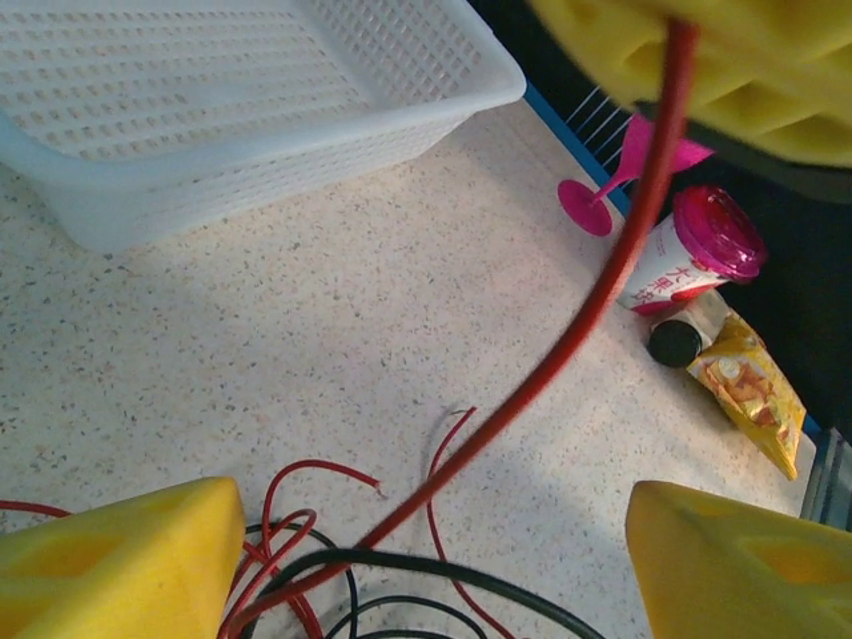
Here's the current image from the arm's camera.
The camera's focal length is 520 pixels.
Would nudging the camera leftward bring the pink-lidded cup closer to the middle of the view?
No.

Relative to the pink-lidded cup, is the camera's pointing error a rightward one?
No.

